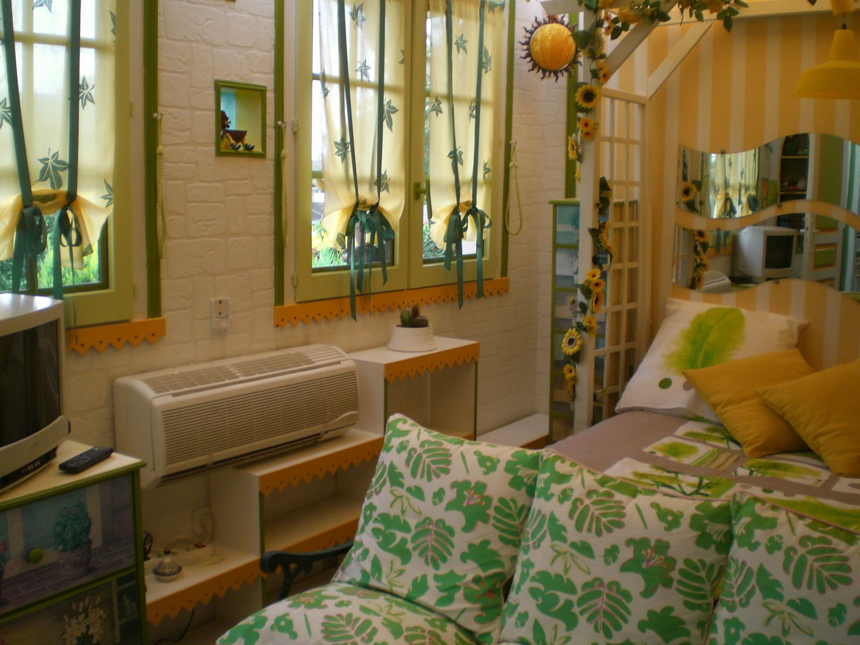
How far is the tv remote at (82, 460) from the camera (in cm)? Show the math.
Edge pixels: (63, 472), (111, 448)
Physical span: about 12.1 cm
Span in the image = sqrt((111 - 63)^2 + (472 - 448)^2) = 54 px
Focal length: about 940 px
Depth = focal length * physical span / span in the image = 940 * 12.1 / 54 = 210.6 cm
